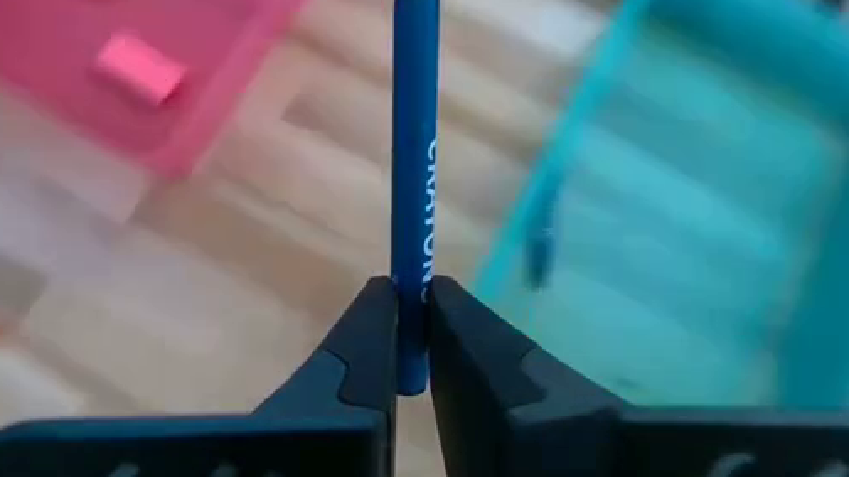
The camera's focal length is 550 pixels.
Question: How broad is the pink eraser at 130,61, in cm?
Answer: 2.7

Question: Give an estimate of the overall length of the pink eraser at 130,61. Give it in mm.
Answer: 47

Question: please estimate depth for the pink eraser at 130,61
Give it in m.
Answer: 0.308

